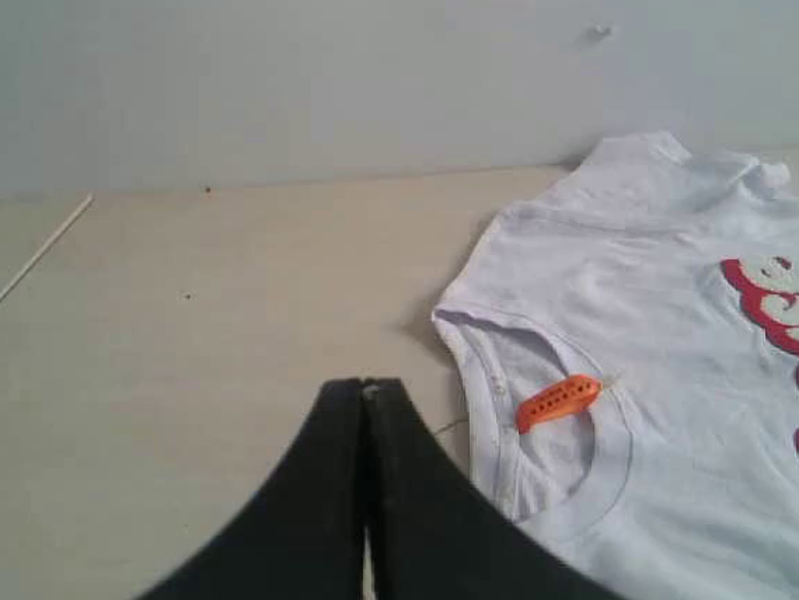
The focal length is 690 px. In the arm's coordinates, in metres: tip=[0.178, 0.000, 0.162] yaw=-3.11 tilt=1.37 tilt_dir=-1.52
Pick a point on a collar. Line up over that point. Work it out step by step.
Collar: pixel (480, 397)
Spot straight below the gripper: below the image
Offset right in the image ≈ 0.057 m
Offset up in the image ≈ 0.215 m
Image right, in the arm's axes = (cos(yaw), sin(yaw)) = (cos(-3.11), sin(-3.11)) = (-1.000, -0.032)
Image up, in the arm's axes = (-sin(yaw), cos(yaw)) = (0.032, -1.000)
Move = offset right × image right + offset up × image up = 0.057 × (-1.000, -0.032) + 0.215 × (0.032, -1.000) = (-0.050, -0.217) m
Target = tip + move = (0.178, 0.000) + (-0.050, -0.217) = (0.128, -0.217) m
Length of the move = √((-0.050)² + (-0.217)²) = 0.223 m
Lined up before the move (within 0.02 m)? 0.223 ≥ 0.02, so no
